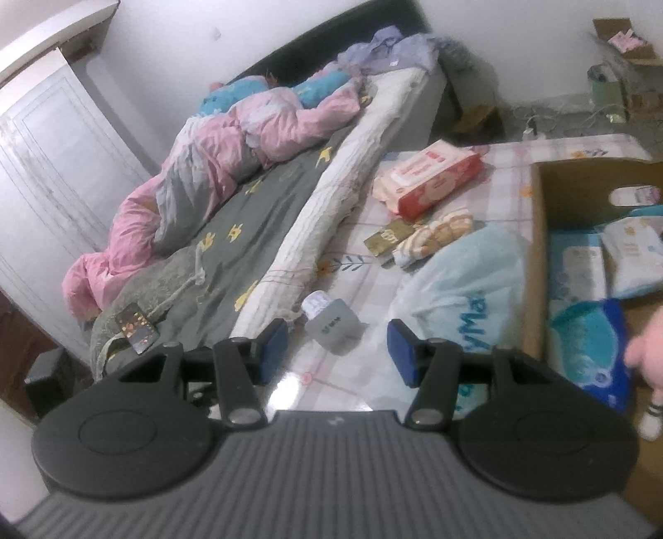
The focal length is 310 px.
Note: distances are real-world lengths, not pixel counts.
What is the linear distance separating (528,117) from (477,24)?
0.61 m

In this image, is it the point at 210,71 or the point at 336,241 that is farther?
the point at 210,71

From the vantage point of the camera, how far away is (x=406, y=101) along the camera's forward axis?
949mm

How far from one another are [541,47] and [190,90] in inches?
114.12

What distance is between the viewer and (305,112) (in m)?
0.95

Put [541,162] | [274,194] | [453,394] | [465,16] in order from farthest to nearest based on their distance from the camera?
[465,16]
[274,194]
[541,162]
[453,394]

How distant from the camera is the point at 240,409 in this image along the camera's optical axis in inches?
2.30

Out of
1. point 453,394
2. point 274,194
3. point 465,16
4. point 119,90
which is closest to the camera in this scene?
point 453,394

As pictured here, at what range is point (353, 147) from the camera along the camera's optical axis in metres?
0.74

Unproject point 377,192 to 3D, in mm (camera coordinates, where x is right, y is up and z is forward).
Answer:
(76, 119, 584)

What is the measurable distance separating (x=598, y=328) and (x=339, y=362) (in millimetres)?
316

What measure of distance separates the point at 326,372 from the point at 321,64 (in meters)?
1.99

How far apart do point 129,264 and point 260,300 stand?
0.74 metres

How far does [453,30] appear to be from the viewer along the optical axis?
1344 millimetres

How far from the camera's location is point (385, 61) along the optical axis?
132.3 cm

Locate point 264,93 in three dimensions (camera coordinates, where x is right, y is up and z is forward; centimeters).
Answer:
(-30.7, 67.9, 116.2)

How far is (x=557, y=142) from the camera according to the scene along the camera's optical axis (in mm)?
463

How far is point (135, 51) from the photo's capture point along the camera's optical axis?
2.18 meters

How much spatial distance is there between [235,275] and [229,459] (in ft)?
1.94

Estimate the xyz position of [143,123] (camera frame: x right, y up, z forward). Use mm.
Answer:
(-2291, 1547, 2894)

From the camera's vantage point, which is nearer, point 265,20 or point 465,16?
point 465,16

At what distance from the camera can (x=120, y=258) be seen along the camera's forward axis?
2.952 feet

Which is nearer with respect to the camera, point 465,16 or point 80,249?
point 465,16
